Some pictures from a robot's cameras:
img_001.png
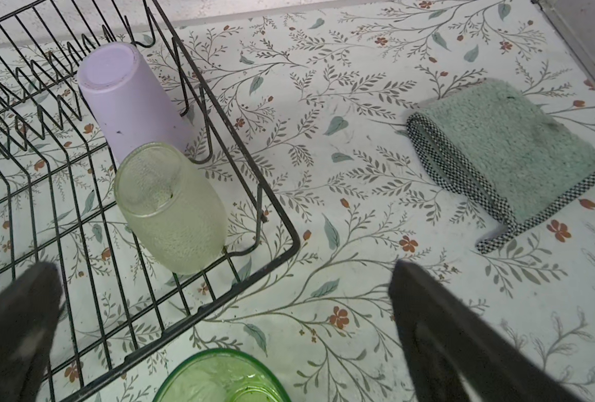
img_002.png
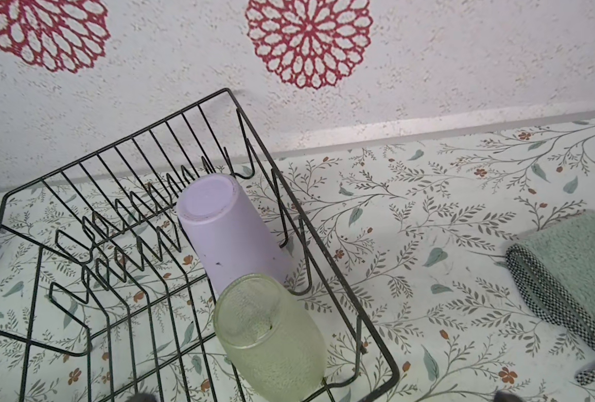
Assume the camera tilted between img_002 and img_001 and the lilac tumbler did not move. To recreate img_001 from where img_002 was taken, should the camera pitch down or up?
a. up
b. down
b.
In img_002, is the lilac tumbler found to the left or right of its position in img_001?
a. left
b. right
b.
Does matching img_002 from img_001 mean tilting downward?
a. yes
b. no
b.
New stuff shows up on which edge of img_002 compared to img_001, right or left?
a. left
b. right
a.
